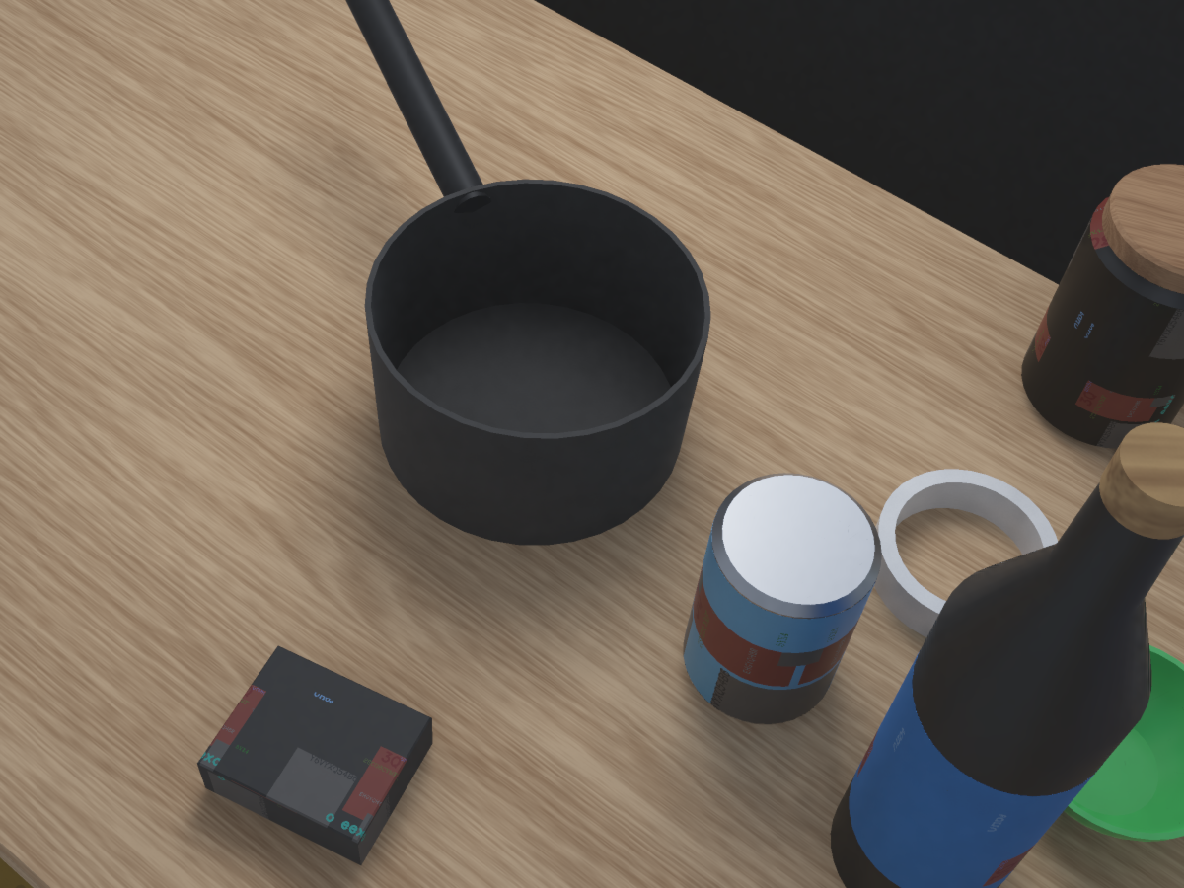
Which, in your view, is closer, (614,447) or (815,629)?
(815,629)

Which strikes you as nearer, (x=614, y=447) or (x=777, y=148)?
(x=614, y=447)

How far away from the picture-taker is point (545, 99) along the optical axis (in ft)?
3.117

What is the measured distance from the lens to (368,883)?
0.638m

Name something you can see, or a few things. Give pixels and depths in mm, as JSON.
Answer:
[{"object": "can", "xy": [778, 596], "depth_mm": 611}, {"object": "box", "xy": [317, 754], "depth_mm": 641}]

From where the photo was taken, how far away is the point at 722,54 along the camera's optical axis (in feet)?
4.084

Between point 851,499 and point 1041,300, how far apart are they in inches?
11.83

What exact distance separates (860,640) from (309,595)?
0.274 metres

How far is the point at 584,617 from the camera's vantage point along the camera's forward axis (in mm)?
724

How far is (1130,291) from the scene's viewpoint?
2.362 ft

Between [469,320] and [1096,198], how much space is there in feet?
1.772

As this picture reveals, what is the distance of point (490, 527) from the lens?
0.736 m

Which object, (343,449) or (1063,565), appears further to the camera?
(343,449)

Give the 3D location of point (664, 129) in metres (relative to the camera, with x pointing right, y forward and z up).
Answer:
(0.047, 0.941, 0.202)

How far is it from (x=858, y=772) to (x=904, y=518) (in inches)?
7.31

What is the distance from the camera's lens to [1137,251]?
70.9 cm

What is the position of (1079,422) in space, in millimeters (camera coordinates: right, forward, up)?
(265, 796, 12)

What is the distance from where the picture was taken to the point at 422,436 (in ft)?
2.300
